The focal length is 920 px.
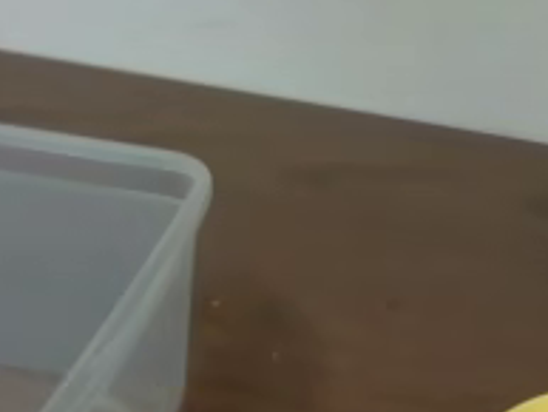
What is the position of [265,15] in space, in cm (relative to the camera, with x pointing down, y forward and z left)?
(-12.0, 60.3, 0.2)

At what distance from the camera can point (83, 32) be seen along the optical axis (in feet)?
2.13

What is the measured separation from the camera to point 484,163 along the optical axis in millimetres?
559

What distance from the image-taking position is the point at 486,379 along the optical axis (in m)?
0.38

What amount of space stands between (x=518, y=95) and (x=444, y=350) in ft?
0.78

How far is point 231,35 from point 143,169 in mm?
308

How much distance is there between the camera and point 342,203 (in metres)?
0.51

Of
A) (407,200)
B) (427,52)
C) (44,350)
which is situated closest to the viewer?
(44,350)

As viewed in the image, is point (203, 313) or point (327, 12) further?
point (327, 12)

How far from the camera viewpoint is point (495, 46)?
1.855 feet

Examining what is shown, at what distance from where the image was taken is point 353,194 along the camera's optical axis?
520mm

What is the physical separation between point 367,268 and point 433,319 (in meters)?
0.05

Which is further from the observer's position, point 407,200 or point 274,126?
point 274,126

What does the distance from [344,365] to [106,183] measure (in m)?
0.13

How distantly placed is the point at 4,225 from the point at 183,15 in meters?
0.30

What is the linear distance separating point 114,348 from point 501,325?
225mm

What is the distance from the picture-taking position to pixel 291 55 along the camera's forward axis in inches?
24.02

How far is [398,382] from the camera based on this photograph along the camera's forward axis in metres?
0.38

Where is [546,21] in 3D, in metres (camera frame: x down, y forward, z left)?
(-0.113, 0.548, -0.166)

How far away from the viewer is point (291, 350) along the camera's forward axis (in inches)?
15.55

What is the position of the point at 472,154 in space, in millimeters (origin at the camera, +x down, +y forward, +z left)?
(-33, 571, -125)

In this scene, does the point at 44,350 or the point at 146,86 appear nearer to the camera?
the point at 44,350

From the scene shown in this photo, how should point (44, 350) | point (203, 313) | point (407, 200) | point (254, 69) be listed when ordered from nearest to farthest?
point (44, 350), point (203, 313), point (407, 200), point (254, 69)
